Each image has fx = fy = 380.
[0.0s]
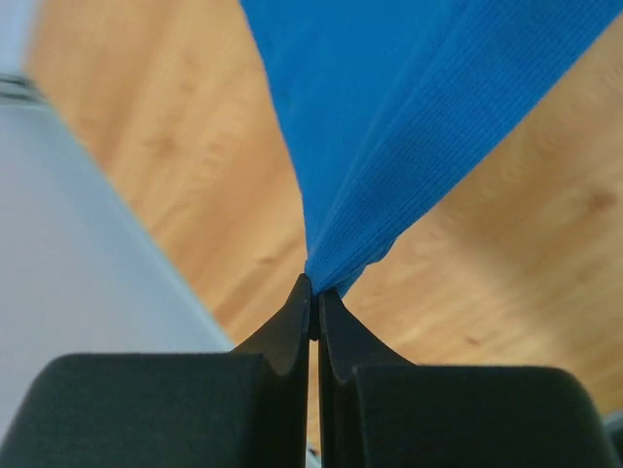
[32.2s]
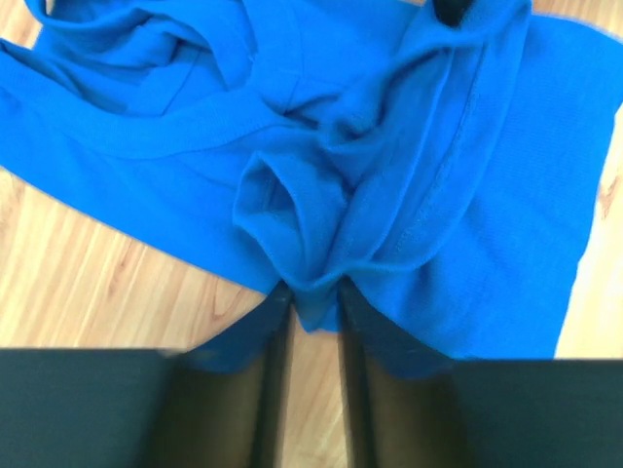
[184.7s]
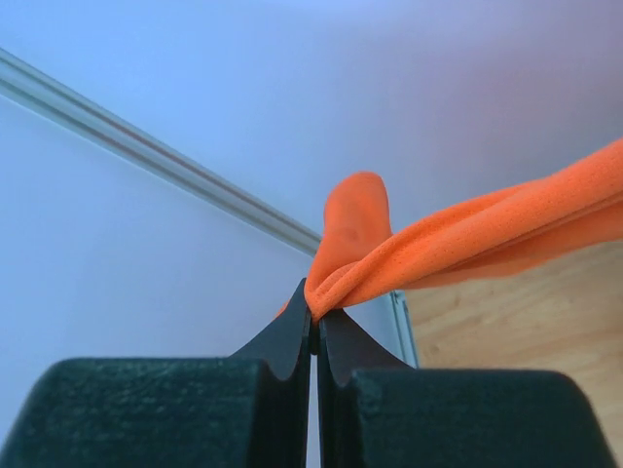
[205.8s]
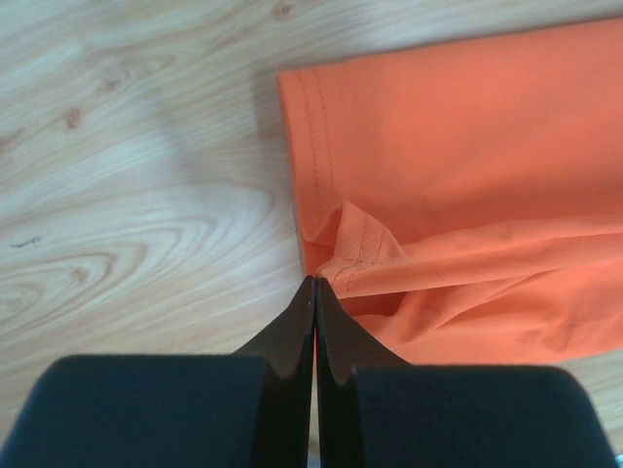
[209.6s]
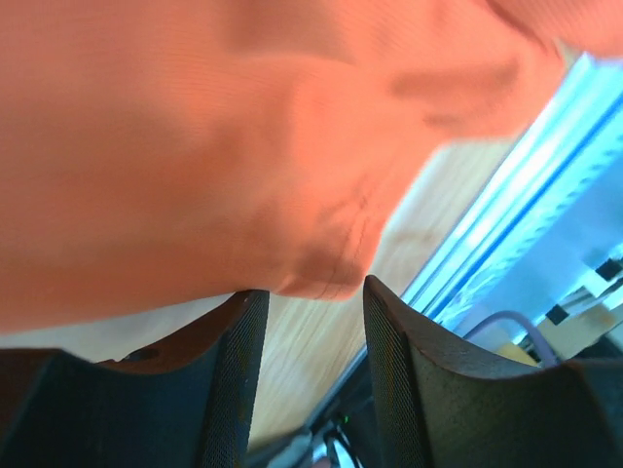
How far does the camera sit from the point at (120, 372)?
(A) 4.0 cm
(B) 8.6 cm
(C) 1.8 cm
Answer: A
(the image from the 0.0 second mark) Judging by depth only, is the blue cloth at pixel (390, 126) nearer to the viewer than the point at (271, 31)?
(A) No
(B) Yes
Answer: B
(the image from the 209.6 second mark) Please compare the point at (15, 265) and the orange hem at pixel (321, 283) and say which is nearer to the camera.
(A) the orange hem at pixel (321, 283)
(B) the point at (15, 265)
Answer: B
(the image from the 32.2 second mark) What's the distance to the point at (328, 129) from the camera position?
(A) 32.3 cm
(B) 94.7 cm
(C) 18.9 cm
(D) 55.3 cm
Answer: C
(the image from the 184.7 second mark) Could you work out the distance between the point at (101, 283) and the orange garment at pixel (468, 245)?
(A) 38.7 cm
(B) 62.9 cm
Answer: A
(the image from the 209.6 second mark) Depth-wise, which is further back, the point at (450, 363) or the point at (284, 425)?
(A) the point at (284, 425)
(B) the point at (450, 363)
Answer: A
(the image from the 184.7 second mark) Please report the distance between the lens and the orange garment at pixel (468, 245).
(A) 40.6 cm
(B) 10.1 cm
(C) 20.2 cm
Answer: B
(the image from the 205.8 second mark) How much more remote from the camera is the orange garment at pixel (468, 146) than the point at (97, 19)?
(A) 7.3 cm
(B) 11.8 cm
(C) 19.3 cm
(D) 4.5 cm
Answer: D
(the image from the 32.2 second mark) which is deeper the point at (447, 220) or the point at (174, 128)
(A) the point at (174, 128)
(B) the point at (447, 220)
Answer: A
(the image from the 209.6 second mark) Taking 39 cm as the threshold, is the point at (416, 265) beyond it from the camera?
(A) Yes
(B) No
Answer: B
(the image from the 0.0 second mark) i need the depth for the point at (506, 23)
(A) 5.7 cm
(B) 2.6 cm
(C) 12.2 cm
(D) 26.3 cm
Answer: C
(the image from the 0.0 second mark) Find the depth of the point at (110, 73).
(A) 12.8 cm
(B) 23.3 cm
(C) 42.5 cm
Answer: C
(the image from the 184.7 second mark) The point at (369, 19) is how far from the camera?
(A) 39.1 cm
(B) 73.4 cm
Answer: A
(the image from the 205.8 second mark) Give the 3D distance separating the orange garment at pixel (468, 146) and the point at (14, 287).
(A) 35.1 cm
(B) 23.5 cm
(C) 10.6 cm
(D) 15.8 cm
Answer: B
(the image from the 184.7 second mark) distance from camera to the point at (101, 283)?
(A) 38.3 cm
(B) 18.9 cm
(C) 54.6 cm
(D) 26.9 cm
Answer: A
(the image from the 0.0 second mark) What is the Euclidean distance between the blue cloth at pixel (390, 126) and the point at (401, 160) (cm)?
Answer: 1.3 cm.
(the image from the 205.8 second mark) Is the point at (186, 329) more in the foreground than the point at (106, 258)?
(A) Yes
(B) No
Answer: B
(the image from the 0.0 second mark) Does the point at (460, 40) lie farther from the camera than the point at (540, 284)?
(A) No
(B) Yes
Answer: A
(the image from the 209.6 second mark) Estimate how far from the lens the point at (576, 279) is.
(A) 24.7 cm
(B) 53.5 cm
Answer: B
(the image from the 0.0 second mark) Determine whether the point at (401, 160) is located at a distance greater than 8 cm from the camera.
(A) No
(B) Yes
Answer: B
